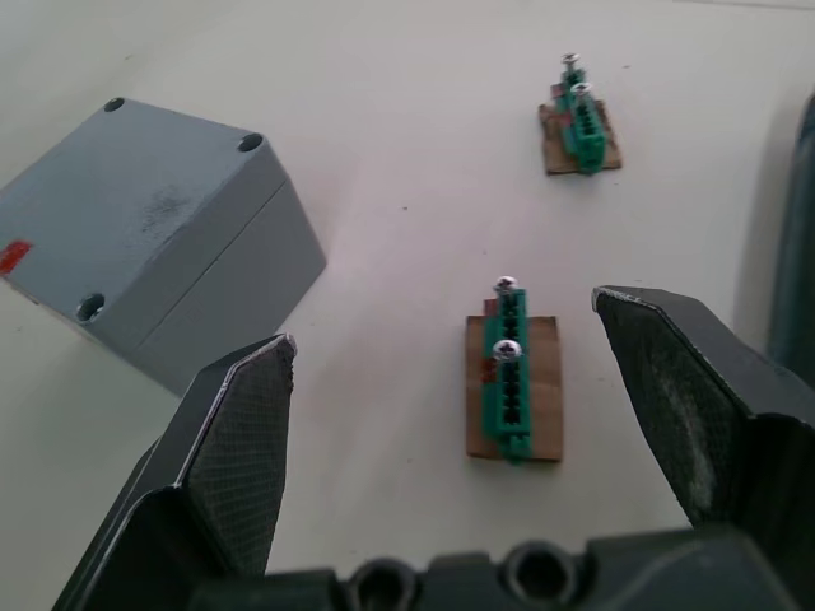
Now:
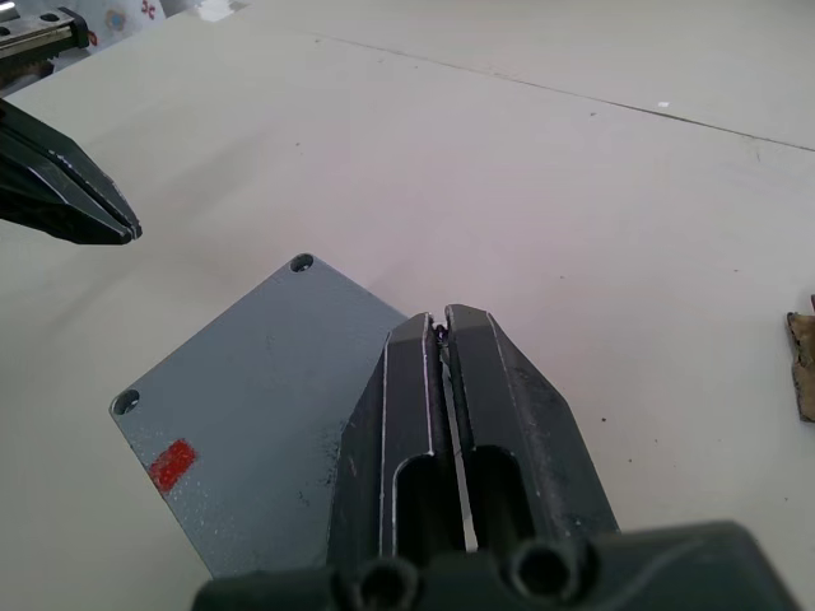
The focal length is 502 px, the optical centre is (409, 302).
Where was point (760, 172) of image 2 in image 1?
out of view
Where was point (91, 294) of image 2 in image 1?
out of view
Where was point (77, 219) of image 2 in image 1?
out of view
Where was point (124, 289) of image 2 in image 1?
out of view
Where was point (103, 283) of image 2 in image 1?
out of view
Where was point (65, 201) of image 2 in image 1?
out of view
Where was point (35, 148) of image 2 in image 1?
out of view
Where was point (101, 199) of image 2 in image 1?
out of view
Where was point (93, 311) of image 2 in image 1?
out of view
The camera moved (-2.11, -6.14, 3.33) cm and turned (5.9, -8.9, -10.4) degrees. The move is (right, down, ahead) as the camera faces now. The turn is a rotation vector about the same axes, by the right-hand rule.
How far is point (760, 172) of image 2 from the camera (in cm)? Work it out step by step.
Match in image 1: out of view, so can't triangulate
Depth by eye ≈ 21.4 cm
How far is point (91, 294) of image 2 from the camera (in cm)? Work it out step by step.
Match in image 1: out of view, so can't triangulate
Depth by eye ≈ 21.6 cm
